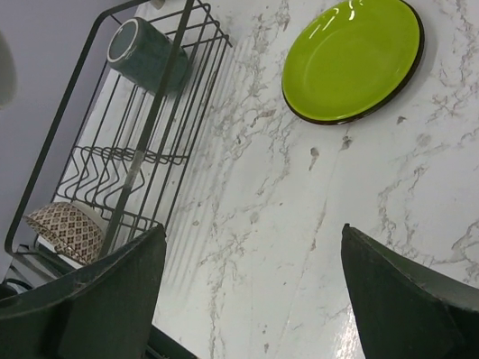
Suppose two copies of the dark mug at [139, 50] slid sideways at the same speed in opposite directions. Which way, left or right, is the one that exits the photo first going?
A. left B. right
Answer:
A. left
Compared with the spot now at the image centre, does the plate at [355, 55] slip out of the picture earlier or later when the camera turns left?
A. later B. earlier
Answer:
B. earlier
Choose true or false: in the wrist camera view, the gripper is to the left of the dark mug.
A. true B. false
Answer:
B. false
